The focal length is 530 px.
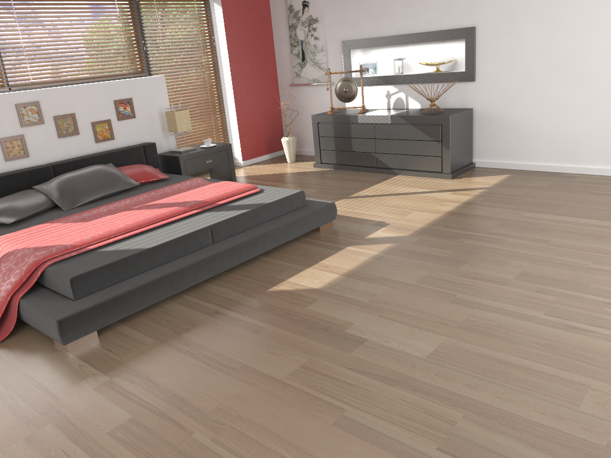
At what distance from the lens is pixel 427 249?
3.45m

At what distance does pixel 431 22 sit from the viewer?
535cm

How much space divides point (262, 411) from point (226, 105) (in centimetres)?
510

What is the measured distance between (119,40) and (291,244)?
317cm

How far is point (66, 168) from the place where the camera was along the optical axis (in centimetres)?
472

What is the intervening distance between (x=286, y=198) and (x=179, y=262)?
3.40 feet

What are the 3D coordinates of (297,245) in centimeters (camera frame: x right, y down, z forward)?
(-6, 12, 375)

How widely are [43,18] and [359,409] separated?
472 cm

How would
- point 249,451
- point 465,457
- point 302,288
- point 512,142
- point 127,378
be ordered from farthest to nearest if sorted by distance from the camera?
point 512,142 > point 302,288 > point 127,378 > point 249,451 > point 465,457

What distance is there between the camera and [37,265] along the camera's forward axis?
291 cm

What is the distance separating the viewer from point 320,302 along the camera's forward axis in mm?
2877

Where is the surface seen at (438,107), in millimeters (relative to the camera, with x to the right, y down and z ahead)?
(1328, -1220, 5291)

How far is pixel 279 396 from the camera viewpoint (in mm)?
2115

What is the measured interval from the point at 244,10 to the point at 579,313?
17.4 ft

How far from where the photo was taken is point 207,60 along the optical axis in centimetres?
628

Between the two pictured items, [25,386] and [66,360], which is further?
[66,360]

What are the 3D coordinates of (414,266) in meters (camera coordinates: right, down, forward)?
(0.66, 0.23, 3.21)

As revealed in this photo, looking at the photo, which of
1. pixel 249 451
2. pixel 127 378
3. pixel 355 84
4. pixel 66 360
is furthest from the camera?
pixel 355 84

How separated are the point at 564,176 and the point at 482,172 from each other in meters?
0.74

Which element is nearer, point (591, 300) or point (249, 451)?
point (249, 451)

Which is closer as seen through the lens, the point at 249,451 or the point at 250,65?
the point at 249,451

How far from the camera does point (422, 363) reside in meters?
2.24

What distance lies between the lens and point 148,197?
4095 millimetres
